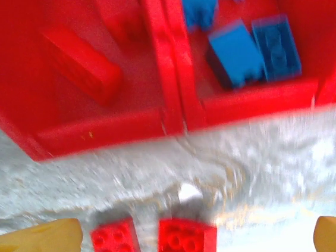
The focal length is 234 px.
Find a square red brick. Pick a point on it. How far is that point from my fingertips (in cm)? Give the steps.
Where the fingertips would meet: at (196, 231), depth ≈ 9.3 cm
Square red brick: at (187, 243), depth ≈ 18.7 cm
Forward = object depth - fingertip depth = 18.7 - 9.3 = 9.4 cm
Right of the fingertips ≈ -0.6 cm
Down from the fingertips ≈ 4.5 cm
Straight-line distance = √(forward² + right² + down²) = √(9.4² + (-0.6)² + 4.5²) = 10.4 cm
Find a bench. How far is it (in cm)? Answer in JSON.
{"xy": [285, 172], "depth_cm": 21.7}
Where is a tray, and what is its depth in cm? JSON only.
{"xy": [107, 127], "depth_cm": 17.1}
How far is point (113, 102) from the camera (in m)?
0.21
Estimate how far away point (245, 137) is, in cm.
21.7
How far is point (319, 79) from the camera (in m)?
0.18
